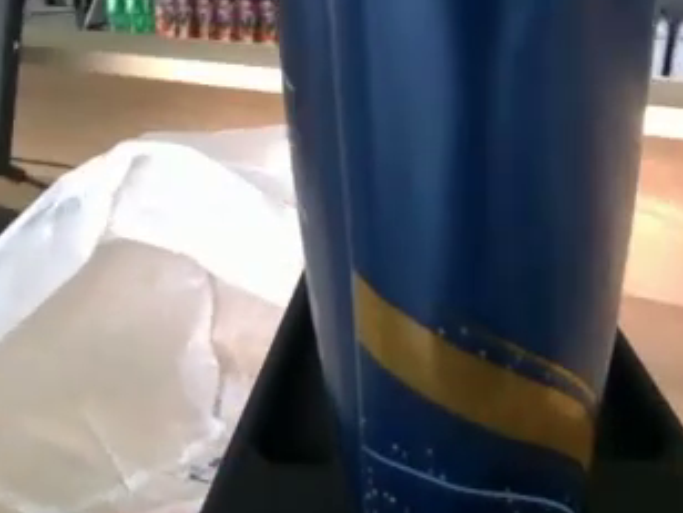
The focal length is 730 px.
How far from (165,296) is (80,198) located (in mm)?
74

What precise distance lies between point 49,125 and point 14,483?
1.954ft

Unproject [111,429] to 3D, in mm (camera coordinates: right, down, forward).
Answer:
(-123, 94, 398)

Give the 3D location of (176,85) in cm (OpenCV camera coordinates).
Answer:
(-16.2, -16.8, 73.6)

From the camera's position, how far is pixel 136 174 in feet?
1.248

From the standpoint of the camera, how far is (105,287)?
0.399 m

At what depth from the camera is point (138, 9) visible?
8.320 feet

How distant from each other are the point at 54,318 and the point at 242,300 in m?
0.106

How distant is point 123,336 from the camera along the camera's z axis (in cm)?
40.9

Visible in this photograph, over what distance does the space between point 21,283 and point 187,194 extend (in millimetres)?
90

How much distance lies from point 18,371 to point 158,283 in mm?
88

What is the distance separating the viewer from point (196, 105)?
735 mm

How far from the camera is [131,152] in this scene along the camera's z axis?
0.374 m

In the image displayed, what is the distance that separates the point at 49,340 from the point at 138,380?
0.058 metres

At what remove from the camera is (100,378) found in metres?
0.399

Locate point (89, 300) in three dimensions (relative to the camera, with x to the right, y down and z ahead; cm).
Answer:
(-13.3, 2.4, 39.4)

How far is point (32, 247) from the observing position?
36.8 cm

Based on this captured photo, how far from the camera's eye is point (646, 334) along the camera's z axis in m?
0.521
